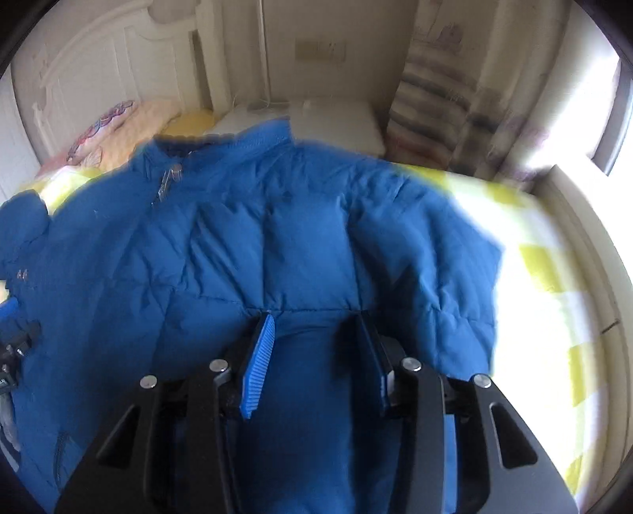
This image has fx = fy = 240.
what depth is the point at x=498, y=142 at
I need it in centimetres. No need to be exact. About 21 centimetres.
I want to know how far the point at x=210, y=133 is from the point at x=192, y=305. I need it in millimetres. Straight line: 684 millimetres.
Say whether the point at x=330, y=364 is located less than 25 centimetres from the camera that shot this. yes
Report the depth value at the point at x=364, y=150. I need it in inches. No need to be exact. The point at x=364, y=150 sits about 21 inches away.
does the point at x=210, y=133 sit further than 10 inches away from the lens yes
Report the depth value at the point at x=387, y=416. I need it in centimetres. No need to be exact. 6 centimetres, roughly.
